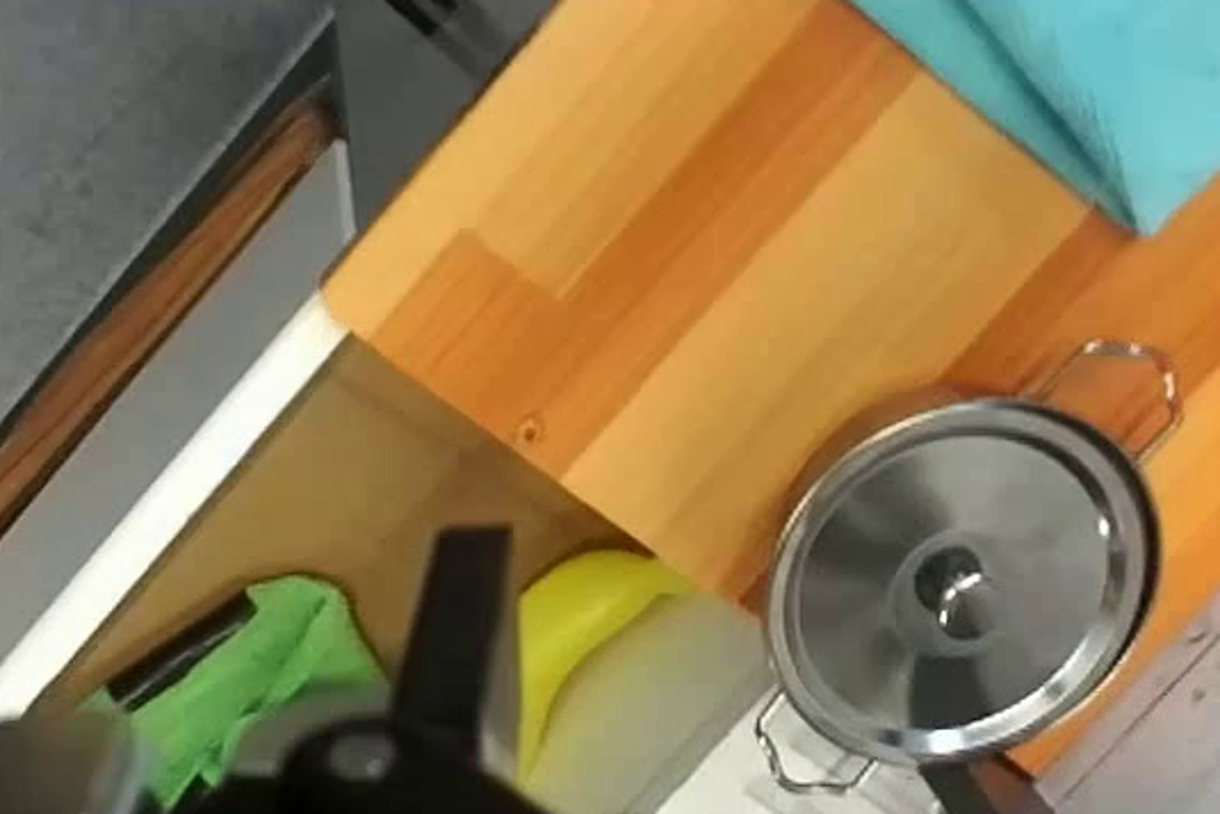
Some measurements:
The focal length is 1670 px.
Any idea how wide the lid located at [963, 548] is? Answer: I'd estimate 9.9 centimetres.
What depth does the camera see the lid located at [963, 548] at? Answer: The lid located at [963, 548] sits about 42.0 centimetres away.
